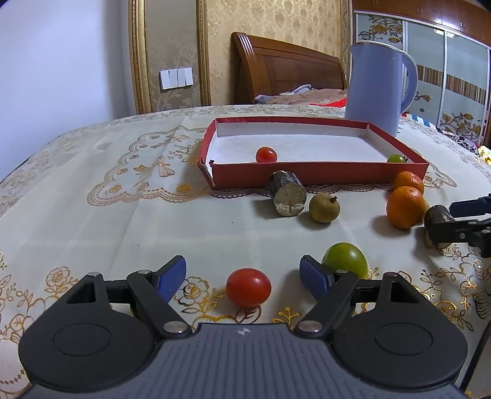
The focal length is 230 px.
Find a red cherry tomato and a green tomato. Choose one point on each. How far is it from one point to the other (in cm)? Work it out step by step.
Red cherry tomato: at (248, 288), depth ≈ 12.9 cm
Green tomato: at (345, 260), depth ≈ 13.6 cm
Difference across the image ≈ 6.4 cm
Depth difference = 13.6 - 12.9 = 0.7 cm
Distance = √(difference across the image² + depth difference²) = √(6.4² + 0.7²) = 6.4 cm
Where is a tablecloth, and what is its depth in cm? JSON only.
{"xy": [122, 221], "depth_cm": 21.3}
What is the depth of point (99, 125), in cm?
60.8
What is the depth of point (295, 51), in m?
1.48
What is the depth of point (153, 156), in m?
0.35
